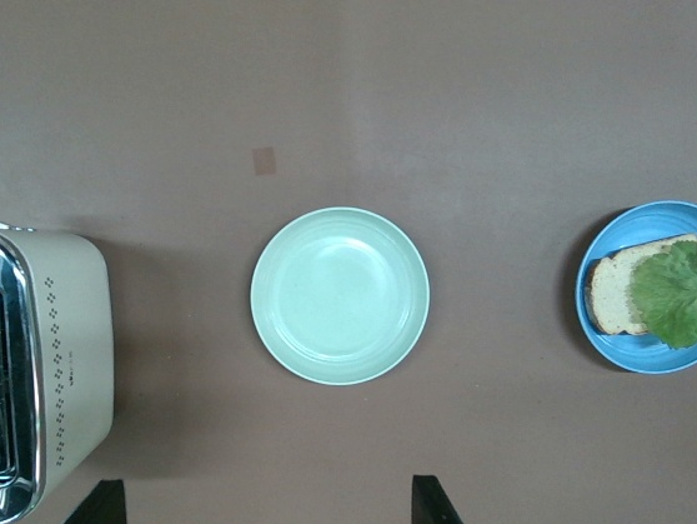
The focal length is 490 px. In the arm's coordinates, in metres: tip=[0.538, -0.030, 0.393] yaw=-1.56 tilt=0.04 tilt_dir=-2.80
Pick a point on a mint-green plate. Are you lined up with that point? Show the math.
Mint-green plate: at (340, 294)
Where the gripper would land: (289, 316)
Error right in the image ≈ 0.059 m
Error up in the image ≈ 0.024 m
Image right, in the arm's axes = (cos(yaw), sin(yaw)) = (cos(-1.56), sin(-1.56)) = (0.011, -1.000)
Image up, in the arm's axes = (-sin(yaw), cos(yaw)) = (1.000, 0.011)
Move = error right · image right + error up · image up = 0.059 · (0.011, -1.000) + 0.024 · (1.000, 0.011) = (0.025, -0.059) m
New position = tip + move = (0.538, -0.030) + (0.025, -0.059) = (0.563, -0.089) m
Distance to move = √(0.025² + (-0.059)²) = 0.064 m
Lined up (within 0.02 m)? 0.064 ≥ 0.02, so no
